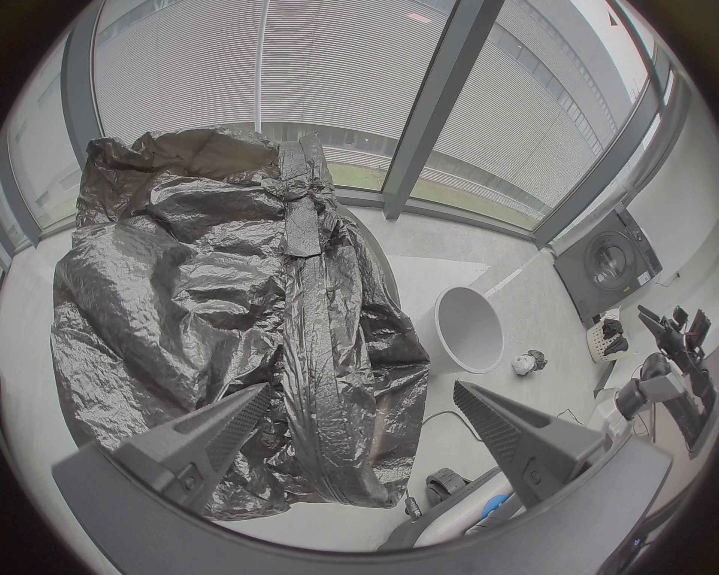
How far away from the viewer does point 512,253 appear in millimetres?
1129

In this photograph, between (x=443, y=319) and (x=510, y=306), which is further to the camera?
(x=510, y=306)

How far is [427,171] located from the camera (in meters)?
0.854

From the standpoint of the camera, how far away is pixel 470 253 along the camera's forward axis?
0.976 meters

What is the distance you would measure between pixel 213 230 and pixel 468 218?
130.1 centimetres

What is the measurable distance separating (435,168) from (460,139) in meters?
0.189

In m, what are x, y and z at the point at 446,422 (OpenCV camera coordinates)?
(0.274, 0.432, 0.519)

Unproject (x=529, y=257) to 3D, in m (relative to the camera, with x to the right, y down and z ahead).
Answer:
(1.299, -0.231, 1.197)

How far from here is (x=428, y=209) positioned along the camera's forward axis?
1.004 metres

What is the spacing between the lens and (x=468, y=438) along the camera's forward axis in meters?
0.500

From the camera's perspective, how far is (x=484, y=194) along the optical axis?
1.010m

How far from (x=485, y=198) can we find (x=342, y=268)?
52.24 inches

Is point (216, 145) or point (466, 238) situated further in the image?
point (466, 238)

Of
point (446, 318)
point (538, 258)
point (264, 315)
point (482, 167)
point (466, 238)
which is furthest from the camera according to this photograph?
point (538, 258)

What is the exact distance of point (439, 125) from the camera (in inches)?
21.50

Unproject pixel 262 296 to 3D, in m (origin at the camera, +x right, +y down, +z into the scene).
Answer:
(-0.069, 0.006, 0.128)

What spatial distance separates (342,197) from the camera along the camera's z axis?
2.888ft

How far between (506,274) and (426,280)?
24.49 inches

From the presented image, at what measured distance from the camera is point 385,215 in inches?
36.48

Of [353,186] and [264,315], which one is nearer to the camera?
[264,315]

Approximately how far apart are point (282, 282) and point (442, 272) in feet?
2.710

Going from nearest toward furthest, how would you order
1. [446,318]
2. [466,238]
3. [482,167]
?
[446,318], [482,167], [466,238]

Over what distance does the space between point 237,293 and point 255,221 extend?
0.244ft
